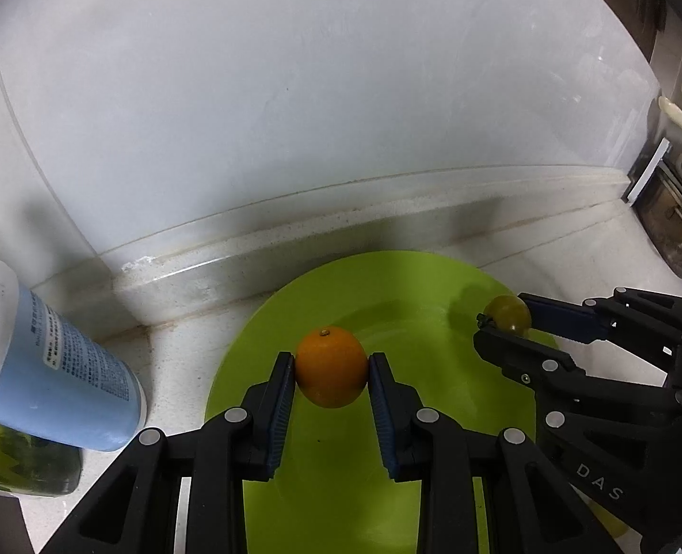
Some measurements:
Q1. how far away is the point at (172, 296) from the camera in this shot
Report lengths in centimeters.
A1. The point at (172, 296) sits about 15.6 centimeters away.

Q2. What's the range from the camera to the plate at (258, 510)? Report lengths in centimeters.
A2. Close to 10.2 centimeters.

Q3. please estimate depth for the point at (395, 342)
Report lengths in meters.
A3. It's about 0.170 meters away.

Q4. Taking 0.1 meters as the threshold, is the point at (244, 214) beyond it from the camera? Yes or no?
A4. yes

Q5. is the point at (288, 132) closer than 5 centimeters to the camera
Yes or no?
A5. no

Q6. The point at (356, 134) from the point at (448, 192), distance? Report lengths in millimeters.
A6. Around 87 millimeters, point to point.

